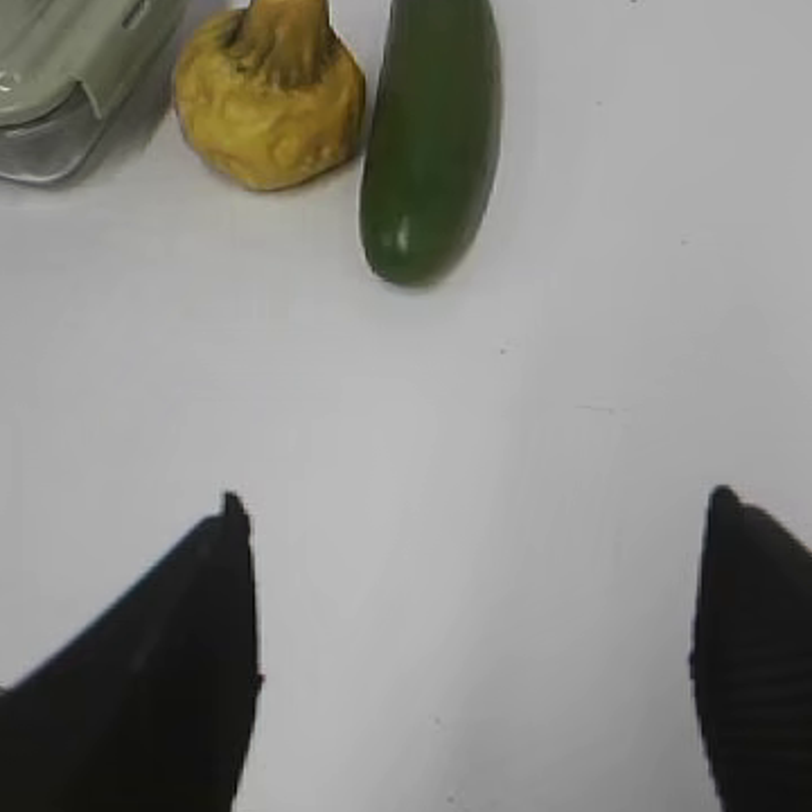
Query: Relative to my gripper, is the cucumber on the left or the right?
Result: left
